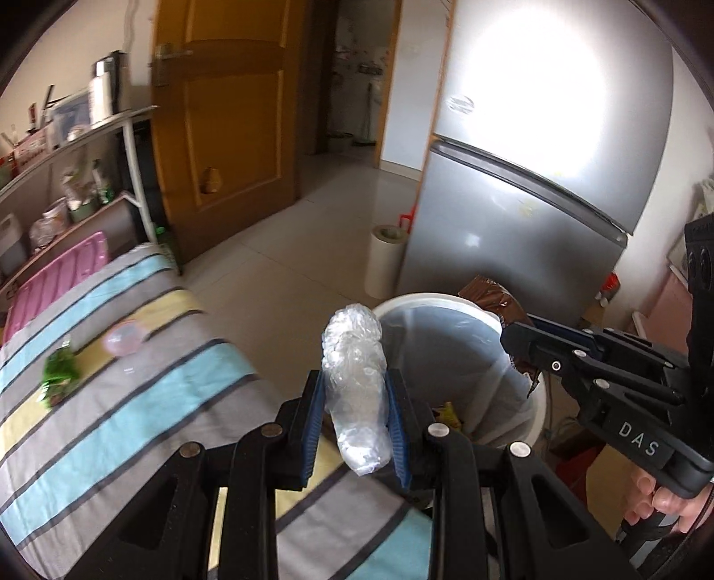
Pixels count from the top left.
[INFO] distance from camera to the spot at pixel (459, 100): 15.5 inches
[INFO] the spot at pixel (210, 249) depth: 45.7 inches
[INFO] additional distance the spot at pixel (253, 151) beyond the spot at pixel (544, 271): 23.9 inches
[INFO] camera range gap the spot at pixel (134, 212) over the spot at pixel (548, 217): 17.8 inches
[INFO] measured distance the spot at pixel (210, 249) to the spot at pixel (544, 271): 51.1 inches
